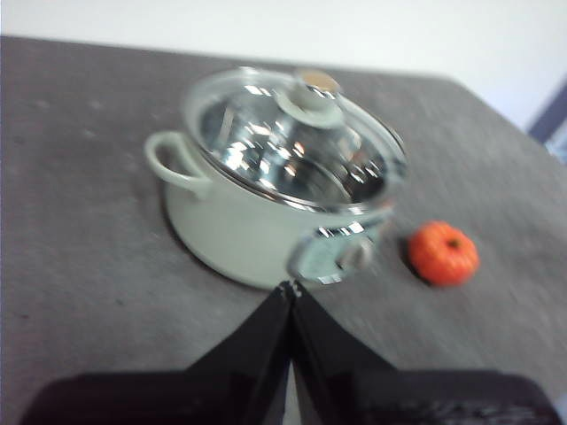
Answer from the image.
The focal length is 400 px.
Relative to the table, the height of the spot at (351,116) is 0.129 metres.
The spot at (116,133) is 0.000 metres above the table.
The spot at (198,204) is 0.088 metres above the table.
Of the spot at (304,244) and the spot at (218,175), the spot at (304,244) is lower.
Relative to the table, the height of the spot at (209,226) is 0.073 metres.
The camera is 0.343 metres above the table.
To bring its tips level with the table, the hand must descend 0.238 metres.
